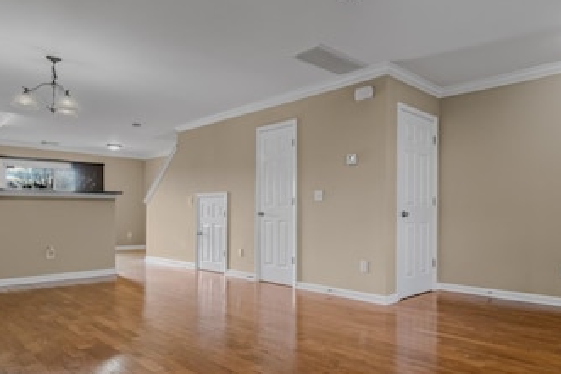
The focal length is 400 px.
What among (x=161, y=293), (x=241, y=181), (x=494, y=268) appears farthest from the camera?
(x=241, y=181)

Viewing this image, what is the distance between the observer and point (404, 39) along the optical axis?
352 cm

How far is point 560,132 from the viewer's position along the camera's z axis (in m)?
3.61

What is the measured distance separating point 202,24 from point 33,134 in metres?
7.01

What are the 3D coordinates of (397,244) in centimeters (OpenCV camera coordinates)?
(128, 62, 409)

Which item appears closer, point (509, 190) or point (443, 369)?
point (443, 369)

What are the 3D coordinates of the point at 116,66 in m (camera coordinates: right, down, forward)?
(-1.62, -1.24, 4.85)

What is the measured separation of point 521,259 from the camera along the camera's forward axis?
12.4ft

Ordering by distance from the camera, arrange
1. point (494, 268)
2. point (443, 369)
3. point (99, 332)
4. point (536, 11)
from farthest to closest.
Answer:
point (494, 268) > point (99, 332) > point (536, 11) > point (443, 369)

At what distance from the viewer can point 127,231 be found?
11.2 metres

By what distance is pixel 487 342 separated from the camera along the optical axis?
2.56m

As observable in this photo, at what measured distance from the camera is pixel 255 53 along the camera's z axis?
163 inches

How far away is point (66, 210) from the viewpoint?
613cm

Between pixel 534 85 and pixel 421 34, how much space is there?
1516mm

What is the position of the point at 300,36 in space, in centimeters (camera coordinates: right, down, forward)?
(24, -130, 368)

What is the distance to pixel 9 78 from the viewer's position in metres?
5.58

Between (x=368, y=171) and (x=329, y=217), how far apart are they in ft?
2.53

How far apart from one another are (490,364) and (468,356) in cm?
18

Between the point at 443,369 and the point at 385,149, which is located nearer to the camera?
the point at 443,369

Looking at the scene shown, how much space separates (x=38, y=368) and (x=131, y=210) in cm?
896

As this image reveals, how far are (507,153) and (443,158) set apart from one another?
0.78 meters

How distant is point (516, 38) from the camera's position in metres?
3.26

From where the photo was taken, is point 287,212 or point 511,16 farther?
point 287,212
